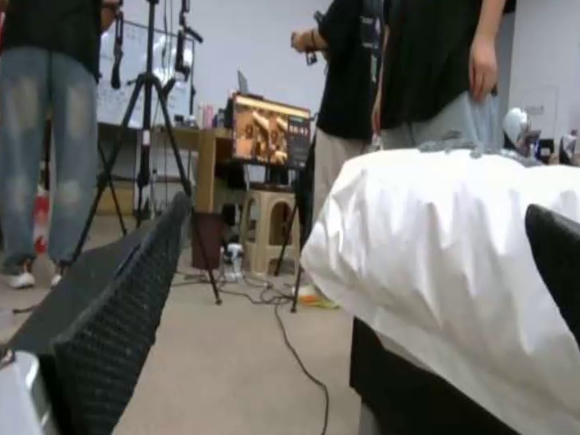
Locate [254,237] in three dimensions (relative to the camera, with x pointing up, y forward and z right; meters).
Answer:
(-0.095, 2.522, -0.217)

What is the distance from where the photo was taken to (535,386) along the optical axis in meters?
0.355

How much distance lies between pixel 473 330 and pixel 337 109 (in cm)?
160.6

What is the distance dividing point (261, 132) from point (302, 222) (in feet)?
1.659

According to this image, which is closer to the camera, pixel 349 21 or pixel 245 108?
pixel 349 21

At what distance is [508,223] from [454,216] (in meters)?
0.071

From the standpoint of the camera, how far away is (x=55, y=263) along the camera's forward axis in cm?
193.8

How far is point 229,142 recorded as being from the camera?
104.01 inches

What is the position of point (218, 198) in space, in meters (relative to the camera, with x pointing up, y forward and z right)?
(0.109, 3.136, -0.550)

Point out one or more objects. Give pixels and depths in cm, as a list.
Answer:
- white bed cover (457, 246): 44.8 cm

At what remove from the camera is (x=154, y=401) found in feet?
3.538

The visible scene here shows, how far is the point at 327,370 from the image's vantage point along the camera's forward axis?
4.344 ft

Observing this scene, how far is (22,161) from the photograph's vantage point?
1.784 m

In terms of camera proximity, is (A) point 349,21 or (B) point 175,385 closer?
(B) point 175,385

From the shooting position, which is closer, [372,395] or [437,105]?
[372,395]

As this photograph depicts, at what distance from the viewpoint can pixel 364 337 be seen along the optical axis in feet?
2.428

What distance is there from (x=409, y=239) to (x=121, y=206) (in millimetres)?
3811

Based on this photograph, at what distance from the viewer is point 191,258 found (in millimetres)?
2520
